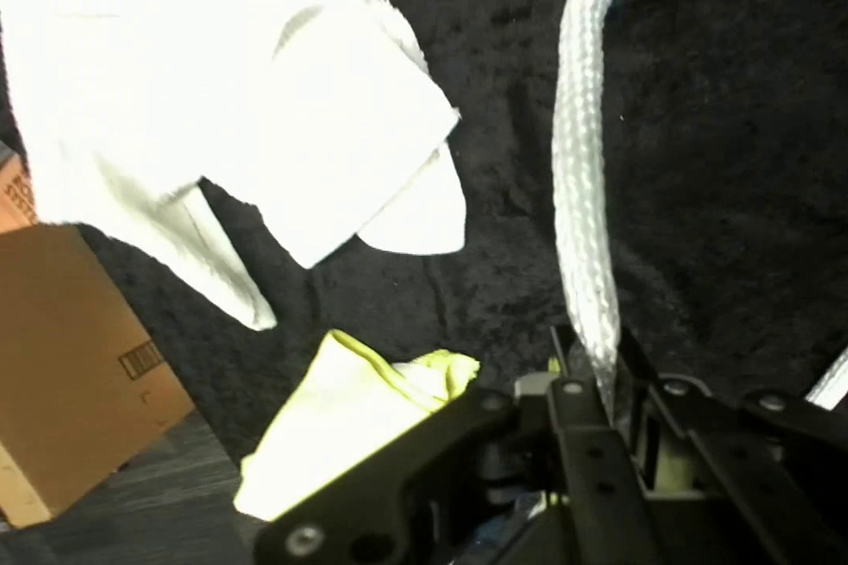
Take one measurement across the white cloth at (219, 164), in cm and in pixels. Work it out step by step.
Actual size ≈ 23.8 cm
Endpoints: (29, 164), (452, 164)
Size in pixels = 452 - 29 = 423 px
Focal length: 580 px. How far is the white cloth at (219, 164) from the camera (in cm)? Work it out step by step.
Distance = focal length * actual size / size in pixels = 580 * 23.8 / 423 = 32.6 cm
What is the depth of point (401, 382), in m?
0.388
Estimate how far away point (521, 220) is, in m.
0.335
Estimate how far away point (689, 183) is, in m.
0.303
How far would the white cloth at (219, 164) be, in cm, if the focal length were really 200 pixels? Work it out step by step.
Distance = focal length * actual size / size in pixels = 200 * 23.8 / 423 = 11.3 cm
